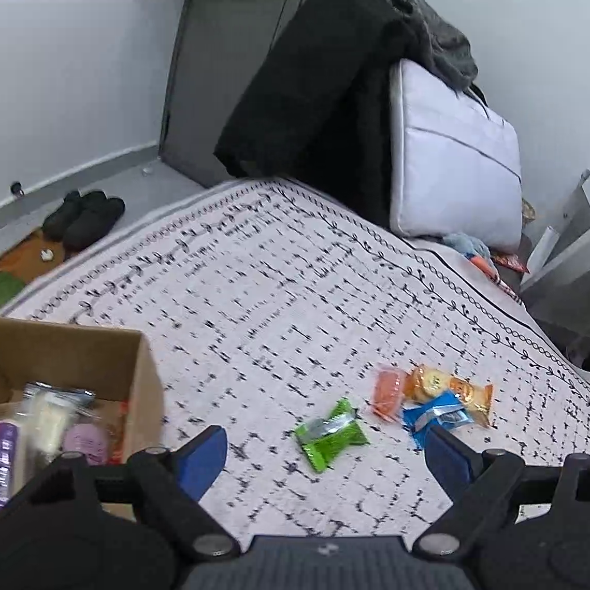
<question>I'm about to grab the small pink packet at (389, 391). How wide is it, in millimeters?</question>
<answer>Looks like 31 millimeters.</answer>
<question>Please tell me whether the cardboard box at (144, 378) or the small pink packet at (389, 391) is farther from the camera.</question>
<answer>The small pink packet is the farther one.</answer>
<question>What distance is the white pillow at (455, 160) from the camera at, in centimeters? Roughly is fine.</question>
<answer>It's about 53 centimeters away.</answer>
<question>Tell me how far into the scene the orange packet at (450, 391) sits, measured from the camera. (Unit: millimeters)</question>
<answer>It's 371 millimeters away.</answer>
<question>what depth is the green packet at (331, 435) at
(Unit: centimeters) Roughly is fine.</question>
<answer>Estimated at 31 centimeters.</answer>
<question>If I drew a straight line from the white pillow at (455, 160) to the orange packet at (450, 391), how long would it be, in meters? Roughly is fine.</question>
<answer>Straight line: 0.38 meters.</answer>
